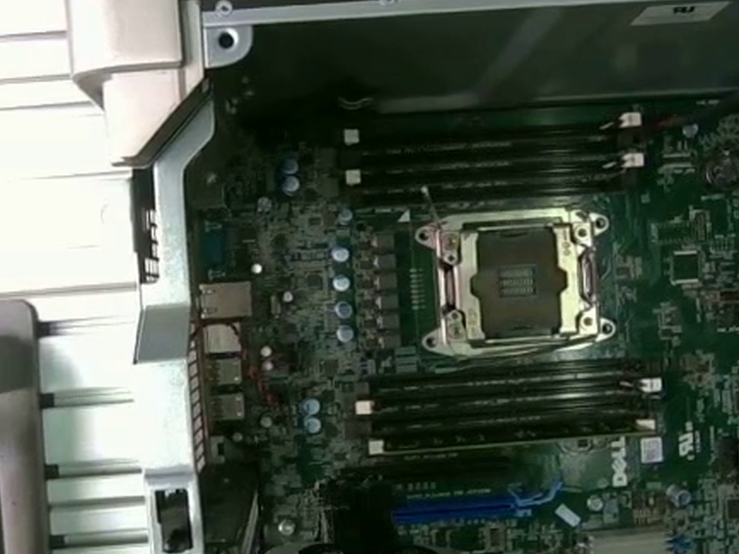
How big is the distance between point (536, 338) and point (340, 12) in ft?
0.694

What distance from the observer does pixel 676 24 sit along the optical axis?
0.272m

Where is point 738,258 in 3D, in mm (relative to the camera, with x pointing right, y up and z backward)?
(196, 10, -373)

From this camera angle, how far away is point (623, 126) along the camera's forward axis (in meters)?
0.353

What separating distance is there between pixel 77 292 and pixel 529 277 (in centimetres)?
24.3

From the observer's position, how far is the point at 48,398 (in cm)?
35.3

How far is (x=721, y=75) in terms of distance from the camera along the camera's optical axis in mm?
346

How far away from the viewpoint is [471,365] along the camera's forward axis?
35.5 cm

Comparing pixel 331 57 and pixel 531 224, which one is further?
pixel 531 224

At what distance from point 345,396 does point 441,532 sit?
3.49 inches

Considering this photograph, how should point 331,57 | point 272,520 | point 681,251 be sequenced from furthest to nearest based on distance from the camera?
point 681,251, point 272,520, point 331,57

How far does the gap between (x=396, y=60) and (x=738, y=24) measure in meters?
0.132

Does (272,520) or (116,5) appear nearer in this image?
(116,5)

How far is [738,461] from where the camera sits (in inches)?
14.40

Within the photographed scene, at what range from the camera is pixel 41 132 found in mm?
357

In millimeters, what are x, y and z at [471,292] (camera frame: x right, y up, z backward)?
(53, -8, -355)

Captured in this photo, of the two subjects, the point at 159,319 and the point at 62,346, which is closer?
the point at 159,319

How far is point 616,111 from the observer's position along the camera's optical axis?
0.363m

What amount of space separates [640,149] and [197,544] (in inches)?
11.44

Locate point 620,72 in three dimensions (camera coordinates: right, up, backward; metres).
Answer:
(0.116, 0.095, -0.327)

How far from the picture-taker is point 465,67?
301 mm

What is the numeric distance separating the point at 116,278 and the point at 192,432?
187mm

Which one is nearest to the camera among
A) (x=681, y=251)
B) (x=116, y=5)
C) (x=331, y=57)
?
(x=116, y=5)
